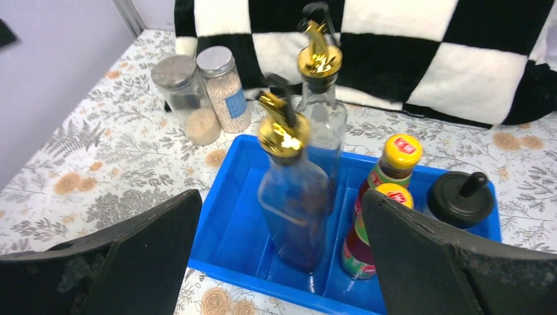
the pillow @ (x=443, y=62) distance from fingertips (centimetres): 40.8
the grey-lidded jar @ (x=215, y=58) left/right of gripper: left
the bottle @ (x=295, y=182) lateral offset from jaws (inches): 0.5 to the right
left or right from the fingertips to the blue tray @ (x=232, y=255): left
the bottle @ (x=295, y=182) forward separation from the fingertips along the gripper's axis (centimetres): 4.7
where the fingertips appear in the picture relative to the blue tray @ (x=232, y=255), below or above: above
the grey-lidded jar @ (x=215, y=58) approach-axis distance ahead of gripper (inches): 12.4
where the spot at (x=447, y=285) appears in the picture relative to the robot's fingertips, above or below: below
